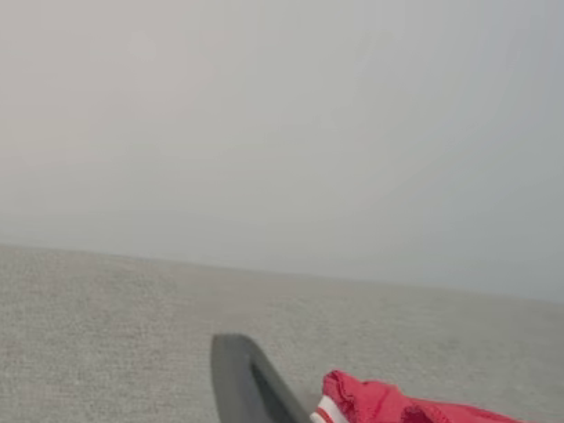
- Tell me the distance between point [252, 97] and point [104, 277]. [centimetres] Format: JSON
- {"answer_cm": 26.5}
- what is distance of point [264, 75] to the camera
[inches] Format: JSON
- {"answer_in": 23.2}
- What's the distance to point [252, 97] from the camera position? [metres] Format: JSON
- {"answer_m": 0.594}
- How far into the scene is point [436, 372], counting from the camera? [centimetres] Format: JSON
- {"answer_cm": 36.5}
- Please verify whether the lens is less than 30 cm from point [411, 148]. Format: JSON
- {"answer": false}
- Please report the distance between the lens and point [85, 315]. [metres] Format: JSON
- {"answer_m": 0.340}
